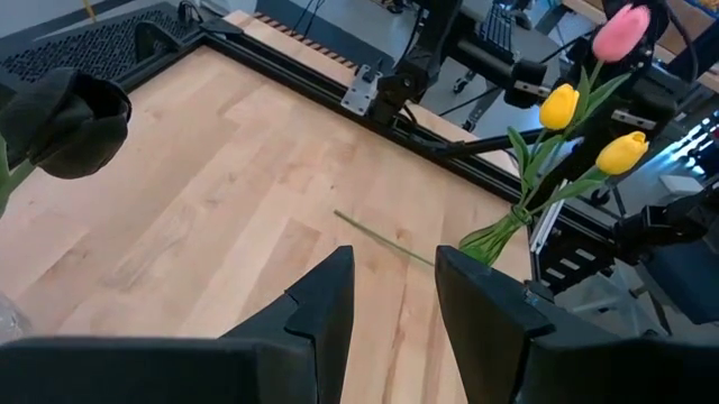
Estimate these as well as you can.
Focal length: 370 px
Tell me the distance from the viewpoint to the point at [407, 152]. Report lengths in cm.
72.9 centimeters

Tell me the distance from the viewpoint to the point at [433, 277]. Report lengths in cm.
55.6 centimeters

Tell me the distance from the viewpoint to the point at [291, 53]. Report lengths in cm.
76.8 centimeters

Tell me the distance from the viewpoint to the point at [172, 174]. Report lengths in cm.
48.5 centimeters

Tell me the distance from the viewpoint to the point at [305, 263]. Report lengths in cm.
48.4 centimeters

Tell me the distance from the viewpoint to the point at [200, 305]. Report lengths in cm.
39.9 centimeters

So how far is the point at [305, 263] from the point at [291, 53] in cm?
49.5 centimeters

